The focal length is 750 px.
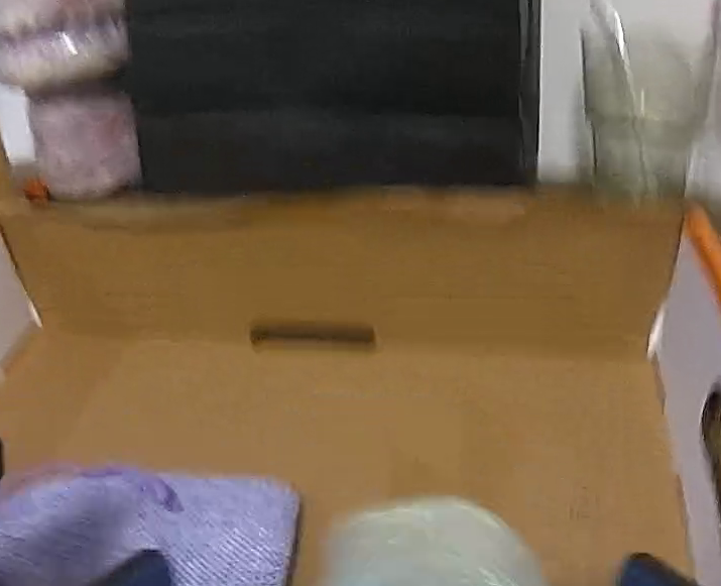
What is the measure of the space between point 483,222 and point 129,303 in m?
0.181

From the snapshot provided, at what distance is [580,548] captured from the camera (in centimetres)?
23.7

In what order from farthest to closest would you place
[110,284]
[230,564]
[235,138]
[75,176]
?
[75,176] → [235,138] → [110,284] → [230,564]

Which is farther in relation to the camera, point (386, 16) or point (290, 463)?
point (386, 16)

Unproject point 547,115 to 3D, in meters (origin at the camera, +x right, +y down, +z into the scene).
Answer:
(0.133, -0.130, 0.521)

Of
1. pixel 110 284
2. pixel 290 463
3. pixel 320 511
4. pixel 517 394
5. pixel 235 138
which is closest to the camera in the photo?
pixel 320 511

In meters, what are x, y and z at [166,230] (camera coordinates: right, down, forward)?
(-0.090, -0.030, 0.343)

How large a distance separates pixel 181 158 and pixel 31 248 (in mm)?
156

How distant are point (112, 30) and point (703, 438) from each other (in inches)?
18.19

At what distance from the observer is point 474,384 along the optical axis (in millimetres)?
318

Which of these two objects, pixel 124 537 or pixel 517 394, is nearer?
pixel 124 537

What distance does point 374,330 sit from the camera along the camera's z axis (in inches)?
13.64

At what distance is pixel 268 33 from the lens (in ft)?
1.439

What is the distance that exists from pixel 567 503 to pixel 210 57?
1.143ft

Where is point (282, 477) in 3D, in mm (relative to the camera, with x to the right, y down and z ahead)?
(-30, 69, 276)

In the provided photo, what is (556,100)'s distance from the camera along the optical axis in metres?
0.513

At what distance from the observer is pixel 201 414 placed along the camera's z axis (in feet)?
1.029

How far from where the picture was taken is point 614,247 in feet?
0.990

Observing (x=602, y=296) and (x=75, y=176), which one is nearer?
(x=602, y=296)

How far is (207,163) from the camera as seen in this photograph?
49.2 centimetres

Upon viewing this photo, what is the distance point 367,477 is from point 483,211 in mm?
118

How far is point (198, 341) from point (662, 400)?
0.218 m

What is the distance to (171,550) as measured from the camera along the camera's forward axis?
0.227 m
